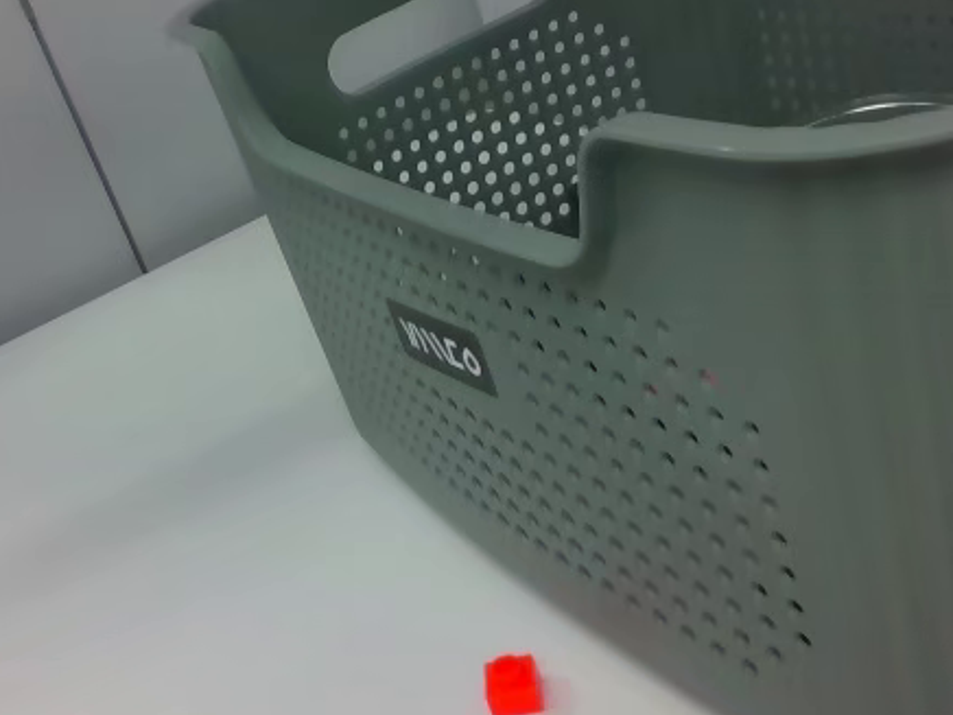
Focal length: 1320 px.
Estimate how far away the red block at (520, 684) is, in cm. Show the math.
Real span ≈ 1.7 cm
Edges: (485, 691), (541, 680)
Span in the image = √((541 − 485)² + (691 − 680)²) = 57 px
Distance = focal length × real span ÷ span in the image = 1320 × 1.7 ÷ 57 = 39.4 cm
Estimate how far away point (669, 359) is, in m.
0.295
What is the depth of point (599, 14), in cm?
58.3
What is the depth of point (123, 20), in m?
0.791
